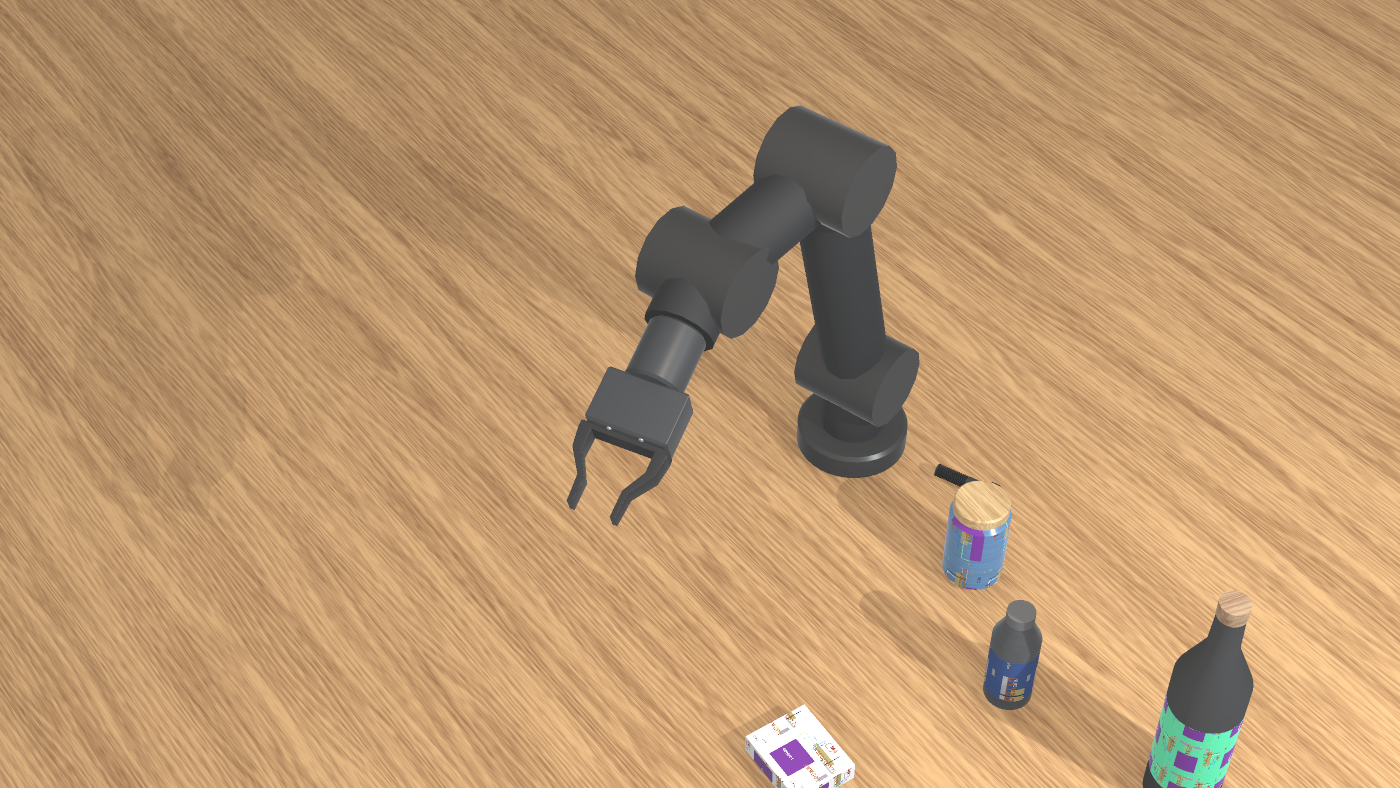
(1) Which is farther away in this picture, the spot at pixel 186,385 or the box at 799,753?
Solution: I'd go with the spot at pixel 186,385.
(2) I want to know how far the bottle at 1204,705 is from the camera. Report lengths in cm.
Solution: Its depth is about 197 centimetres.
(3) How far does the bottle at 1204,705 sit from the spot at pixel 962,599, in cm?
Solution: Somewhere around 38 centimetres.
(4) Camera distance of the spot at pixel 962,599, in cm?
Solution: Approximately 230 centimetres.
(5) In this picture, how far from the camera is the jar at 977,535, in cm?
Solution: Roughly 224 centimetres.
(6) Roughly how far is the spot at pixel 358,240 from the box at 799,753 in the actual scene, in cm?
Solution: Roughly 98 centimetres.
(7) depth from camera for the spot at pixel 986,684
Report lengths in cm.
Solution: Its depth is about 220 centimetres.
